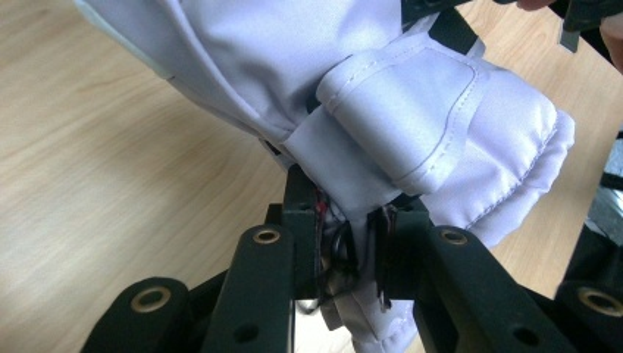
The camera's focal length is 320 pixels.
| the point at (262, 152) vs the quilted puffy cuff at (498, 177) nearer | The quilted puffy cuff at (498, 177). |
| the point at (157, 103) vs the point at (373, 175) nearer | The point at (373, 175). |
| the point at (63, 189) vs the point at (504, 271) nearer | The point at (504, 271). |
| measured distance the quilted puffy cuff at (498, 177) to the point at (253, 138) | 15.5 cm. |
| the point at (253, 138) distance from lens | 22.0 cm. |
| depth reading for the point at (68, 158) | 18.6 cm. |
